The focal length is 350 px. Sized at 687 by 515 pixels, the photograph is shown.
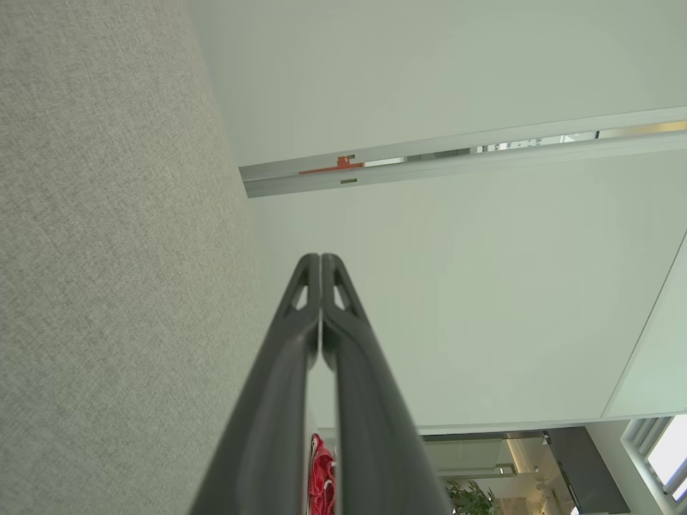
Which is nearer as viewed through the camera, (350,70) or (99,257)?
(99,257)

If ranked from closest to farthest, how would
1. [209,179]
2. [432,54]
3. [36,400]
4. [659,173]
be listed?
[36,400], [209,179], [432,54], [659,173]

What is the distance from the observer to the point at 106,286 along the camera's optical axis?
0.181m

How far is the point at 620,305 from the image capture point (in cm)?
94.1

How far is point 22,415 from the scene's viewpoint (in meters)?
0.133

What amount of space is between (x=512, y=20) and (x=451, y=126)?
7.47 inches

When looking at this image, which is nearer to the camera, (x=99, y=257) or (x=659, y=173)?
(x=99, y=257)

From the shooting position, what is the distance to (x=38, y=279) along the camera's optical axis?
0.467 ft

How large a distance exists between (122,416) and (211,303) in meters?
0.121

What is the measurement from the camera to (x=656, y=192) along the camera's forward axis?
764 millimetres

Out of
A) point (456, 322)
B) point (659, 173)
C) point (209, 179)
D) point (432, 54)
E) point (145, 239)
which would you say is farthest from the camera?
point (456, 322)

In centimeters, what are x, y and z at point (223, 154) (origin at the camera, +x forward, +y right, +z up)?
(36.0, -12.8, 11.1)

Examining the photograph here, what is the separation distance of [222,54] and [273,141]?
18.2 centimetres

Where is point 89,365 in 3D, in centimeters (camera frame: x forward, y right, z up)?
(16.7, -13.1, -5.6)

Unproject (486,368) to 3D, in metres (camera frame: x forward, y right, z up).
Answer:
(1.090, 0.427, -0.332)

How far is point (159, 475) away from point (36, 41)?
10.12 inches

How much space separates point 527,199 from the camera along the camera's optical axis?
0.774m

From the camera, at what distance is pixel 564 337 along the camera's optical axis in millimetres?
1009

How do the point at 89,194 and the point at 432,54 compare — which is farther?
the point at 432,54

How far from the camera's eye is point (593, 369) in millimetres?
1085

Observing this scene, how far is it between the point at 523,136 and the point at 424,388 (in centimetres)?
79.8

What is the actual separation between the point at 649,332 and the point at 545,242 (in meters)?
0.468

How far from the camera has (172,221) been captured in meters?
0.248
